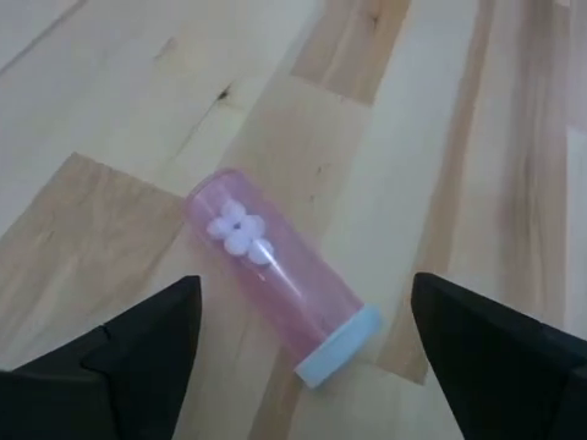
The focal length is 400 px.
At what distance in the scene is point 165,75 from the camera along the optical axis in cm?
16.1

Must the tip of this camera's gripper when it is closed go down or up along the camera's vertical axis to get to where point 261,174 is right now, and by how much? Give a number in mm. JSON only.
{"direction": "up", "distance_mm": 37}

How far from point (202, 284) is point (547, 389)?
9.2 centimetres

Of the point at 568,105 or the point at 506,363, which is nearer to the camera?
the point at 506,363

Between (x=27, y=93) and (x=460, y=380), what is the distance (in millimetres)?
169

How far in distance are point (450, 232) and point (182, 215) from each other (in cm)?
9.9

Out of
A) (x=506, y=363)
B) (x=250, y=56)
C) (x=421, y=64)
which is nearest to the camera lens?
(x=506, y=363)

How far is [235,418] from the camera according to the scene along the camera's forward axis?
0.109 m

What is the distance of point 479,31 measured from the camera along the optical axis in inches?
8.63

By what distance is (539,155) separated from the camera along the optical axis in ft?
0.597

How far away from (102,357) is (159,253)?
69mm

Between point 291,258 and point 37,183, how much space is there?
0.295ft

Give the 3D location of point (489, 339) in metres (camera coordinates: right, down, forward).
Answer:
(0.037, 0.022, 0.076)

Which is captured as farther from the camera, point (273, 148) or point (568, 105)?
point (568, 105)

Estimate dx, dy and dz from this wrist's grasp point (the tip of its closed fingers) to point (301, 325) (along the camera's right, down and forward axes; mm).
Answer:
(-1, 11, 6)

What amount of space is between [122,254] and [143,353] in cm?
6.5

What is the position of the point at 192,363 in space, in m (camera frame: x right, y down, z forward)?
(-0.025, 0.035, 0.094)

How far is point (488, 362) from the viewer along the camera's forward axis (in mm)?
76

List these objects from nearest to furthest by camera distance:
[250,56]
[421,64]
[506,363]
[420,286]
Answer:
[506,363] < [420,286] < [250,56] < [421,64]

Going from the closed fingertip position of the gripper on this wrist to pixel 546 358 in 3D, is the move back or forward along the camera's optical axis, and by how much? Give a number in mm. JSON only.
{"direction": "back", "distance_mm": 46}

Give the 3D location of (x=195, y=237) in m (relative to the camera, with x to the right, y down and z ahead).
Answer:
(-0.033, 0.006, 0.132)

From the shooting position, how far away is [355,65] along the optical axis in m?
0.185

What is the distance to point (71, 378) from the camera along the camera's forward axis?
0.049 meters

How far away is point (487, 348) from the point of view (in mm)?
77

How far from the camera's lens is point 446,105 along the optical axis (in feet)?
0.607

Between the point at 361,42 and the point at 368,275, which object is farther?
the point at 361,42

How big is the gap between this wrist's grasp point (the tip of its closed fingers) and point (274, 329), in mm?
21
